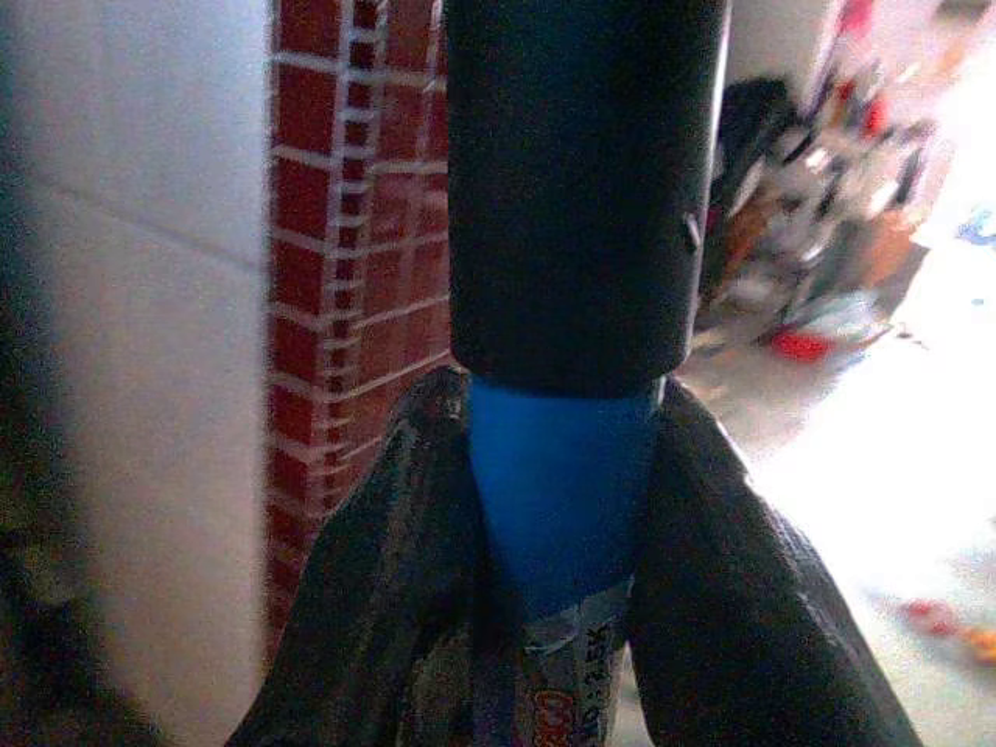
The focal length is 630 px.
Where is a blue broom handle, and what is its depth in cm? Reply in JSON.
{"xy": [556, 490], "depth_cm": 6.4}
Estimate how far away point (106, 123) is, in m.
0.455
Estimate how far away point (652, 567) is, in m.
0.069
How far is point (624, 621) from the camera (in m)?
0.074
